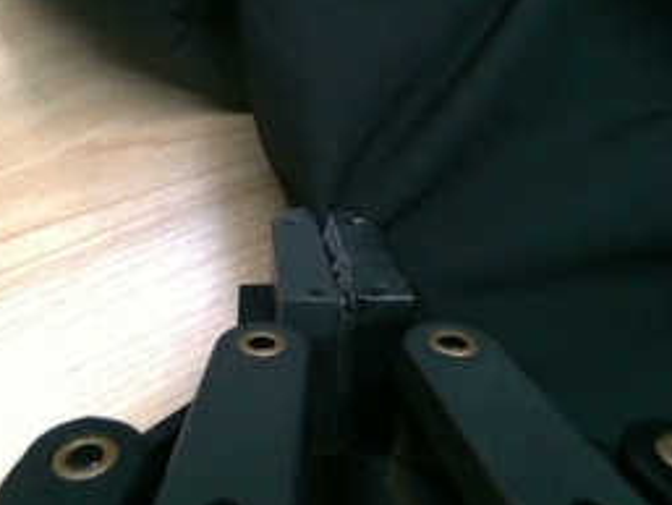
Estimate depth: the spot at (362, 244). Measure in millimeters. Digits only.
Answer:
97
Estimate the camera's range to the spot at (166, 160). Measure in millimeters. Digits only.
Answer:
144
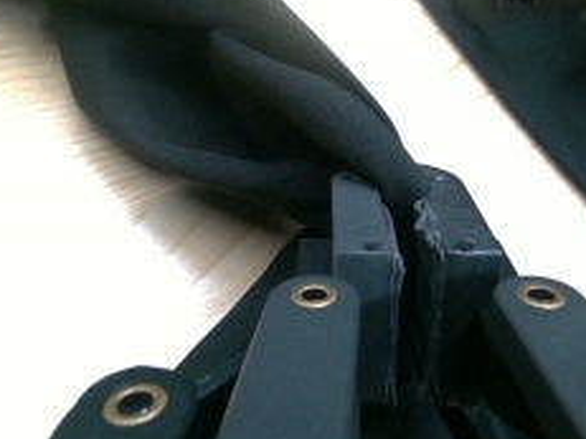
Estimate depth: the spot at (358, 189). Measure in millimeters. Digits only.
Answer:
100
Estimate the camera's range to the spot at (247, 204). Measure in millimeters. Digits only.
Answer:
141
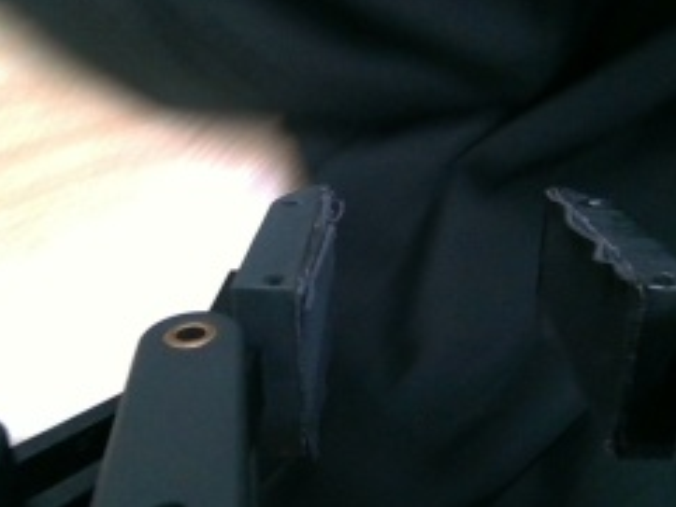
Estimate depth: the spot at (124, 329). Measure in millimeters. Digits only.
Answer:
179
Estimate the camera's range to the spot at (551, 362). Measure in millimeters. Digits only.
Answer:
206
